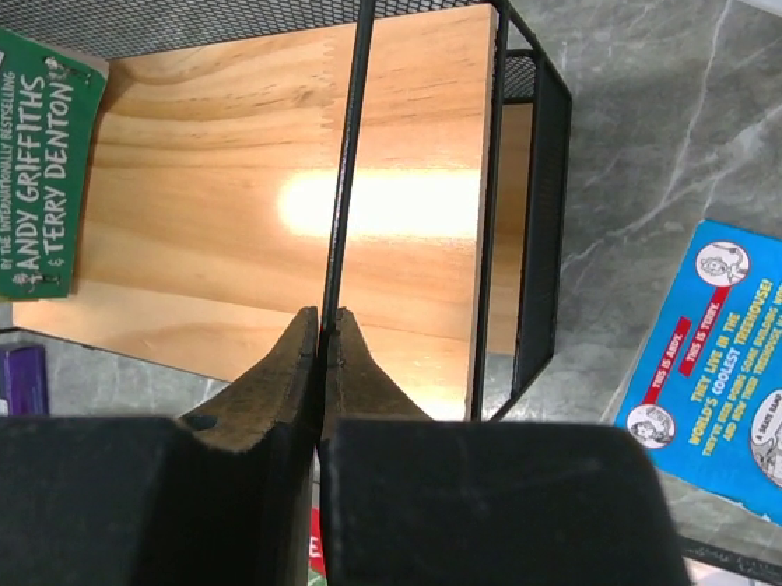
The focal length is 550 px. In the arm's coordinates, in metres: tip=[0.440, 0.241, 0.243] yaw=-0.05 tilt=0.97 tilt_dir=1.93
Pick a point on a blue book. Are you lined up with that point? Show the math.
Blue book: at (702, 397)
Spot straight below the gripper: (414, 303)
Error right in the image ≈ 0.095 m
Error up in the image ≈ -0.056 m
Image right, in the arm's axes = (cos(yaw), sin(yaw)) = (cos(-0.05), sin(-0.05)) = (0.999, -0.050)
Image up, in the arm's axes = (-sin(yaw), cos(yaw)) = (0.050, 0.999)
Move = error right × image right + error up × image up = 0.095 × (0.999, -0.050) + (-0.056) × (0.050, 0.999) = (0.092, -0.061) m
Goal = tip + move = (0.440, 0.241) + (0.092, -0.061) = (0.532, 0.180) m
Distance to move = √(0.092² + (-0.061)²) = 0.110 m
Lined up (within 0.02 m)? 0.110 ≥ 0.02, so no
